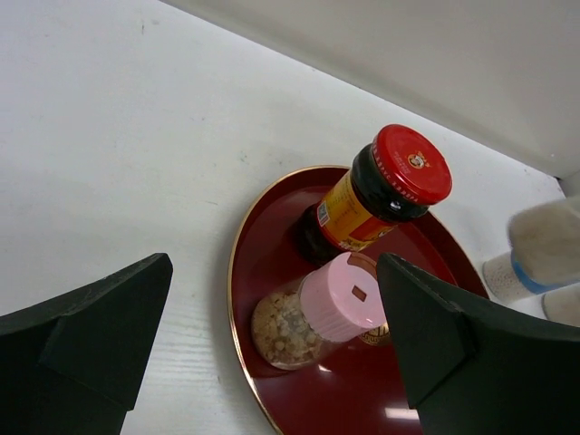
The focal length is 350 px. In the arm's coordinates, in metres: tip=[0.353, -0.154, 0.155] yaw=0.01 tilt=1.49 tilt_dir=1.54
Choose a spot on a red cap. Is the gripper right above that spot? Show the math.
Red cap: at (408, 159)
Going straight down, the gripper lands at: (187, 344)
Error right in the image ≈ 0.100 m
Error up in the image ≈ 0.101 m
Image right, in the arm's axes = (cos(yaw), sin(yaw)) = (cos(0.01), sin(0.01)) = (1.000, 0.010)
Image up, in the arm's axes = (-sin(yaw), cos(yaw)) = (-0.010, 1.000)
Move = error right * image right + error up * image up = 0.100 * (1.000, 0.010) + 0.101 * (-0.010, 1.000) = (0.099, 0.102) m
Target = tip + move = (0.353, -0.154) + (0.099, 0.102) = (0.452, -0.052) m
Length of the move = sqrt(0.099^2 + 0.102^2) = 0.142 m
Lined up (within 0.02 m)? 0.142 >= 0.02, so no
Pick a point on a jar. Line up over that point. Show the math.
Jar: at (400, 176)
Going straight down, the gripper lands at: (187, 344)
Error right in the image ≈ 0.090 m
Error up in the image ≈ 0.082 m
Image right, in the arm's axes = (cos(yaw), sin(yaw)) = (cos(0.01), sin(0.01)) = (1.000, 0.010)
Image up, in the arm's axes = (-sin(yaw), cos(yaw)) = (-0.010, 1.000)
Move = error right * image right + error up * image up = 0.090 * (1.000, 0.010) + 0.082 * (-0.010, 1.000) = (0.089, 0.083) m
Target = tip + move = (0.353, -0.154) + (0.089, 0.083) = (0.442, -0.071) m
Length of the move = sqrt(0.089^2 + 0.083^2) = 0.122 m
Lined up already (within 0.02 m)? 0.122 >= 0.02, so no
